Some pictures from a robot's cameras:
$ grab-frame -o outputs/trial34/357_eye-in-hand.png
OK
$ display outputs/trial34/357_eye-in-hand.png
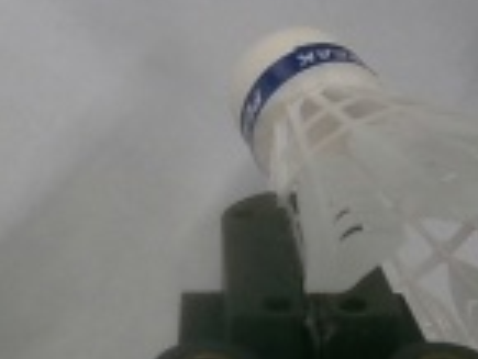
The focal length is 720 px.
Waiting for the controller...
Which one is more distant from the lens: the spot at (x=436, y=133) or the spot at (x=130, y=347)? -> The spot at (x=130, y=347).
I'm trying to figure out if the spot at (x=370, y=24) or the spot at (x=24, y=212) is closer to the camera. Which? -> The spot at (x=24, y=212).
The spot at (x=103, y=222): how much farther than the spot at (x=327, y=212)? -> Approximately 6 centimetres.
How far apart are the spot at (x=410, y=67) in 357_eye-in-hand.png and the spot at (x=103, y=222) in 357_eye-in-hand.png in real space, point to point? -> Approximately 11 centimetres.
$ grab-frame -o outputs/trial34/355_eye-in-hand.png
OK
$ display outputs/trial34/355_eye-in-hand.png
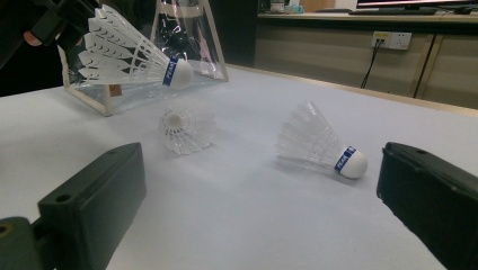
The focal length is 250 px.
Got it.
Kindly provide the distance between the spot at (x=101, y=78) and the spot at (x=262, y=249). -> Approximately 18 centimetres.
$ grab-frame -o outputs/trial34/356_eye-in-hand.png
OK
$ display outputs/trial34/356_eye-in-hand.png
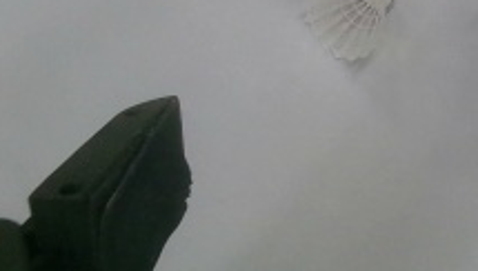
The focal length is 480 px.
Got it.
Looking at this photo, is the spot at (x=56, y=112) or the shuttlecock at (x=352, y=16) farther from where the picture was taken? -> The shuttlecock at (x=352, y=16).
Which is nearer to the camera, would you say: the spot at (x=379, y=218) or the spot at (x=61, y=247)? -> The spot at (x=61, y=247).
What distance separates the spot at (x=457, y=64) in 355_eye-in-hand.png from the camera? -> Approximately 108 centimetres.
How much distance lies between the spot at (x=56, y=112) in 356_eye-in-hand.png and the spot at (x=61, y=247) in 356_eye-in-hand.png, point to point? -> Approximately 25 centimetres.
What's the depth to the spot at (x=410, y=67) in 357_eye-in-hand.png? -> Approximately 22 centimetres.
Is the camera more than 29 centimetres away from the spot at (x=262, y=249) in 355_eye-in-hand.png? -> No.
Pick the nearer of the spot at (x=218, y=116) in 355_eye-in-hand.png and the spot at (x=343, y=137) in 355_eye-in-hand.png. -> The spot at (x=343, y=137) in 355_eye-in-hand.png.
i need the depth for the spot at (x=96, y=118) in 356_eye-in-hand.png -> Approximately 31 centimetres.
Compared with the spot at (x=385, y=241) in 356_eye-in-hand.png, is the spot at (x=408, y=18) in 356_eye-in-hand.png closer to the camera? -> No.
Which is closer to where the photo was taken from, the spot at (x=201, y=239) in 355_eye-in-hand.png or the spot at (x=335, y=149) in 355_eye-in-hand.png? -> The spot at (x=201, y=239) in 355_eye-in-hand.png.
